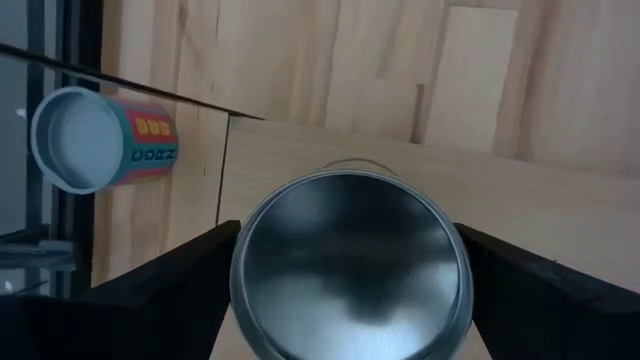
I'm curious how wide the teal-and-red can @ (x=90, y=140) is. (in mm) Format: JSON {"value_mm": 59}
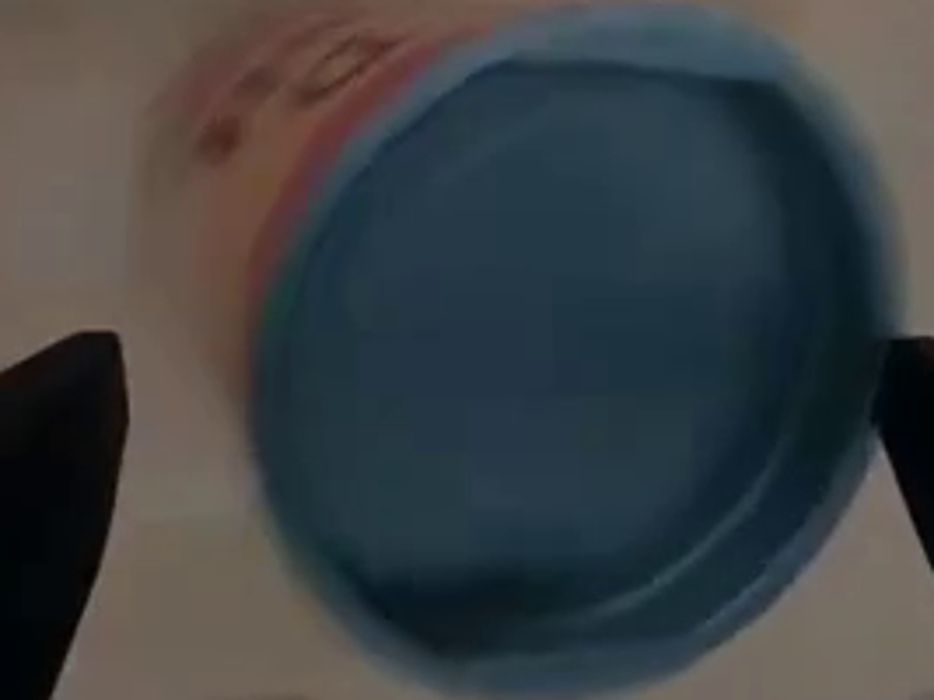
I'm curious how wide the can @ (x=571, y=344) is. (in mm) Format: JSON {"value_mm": 64}
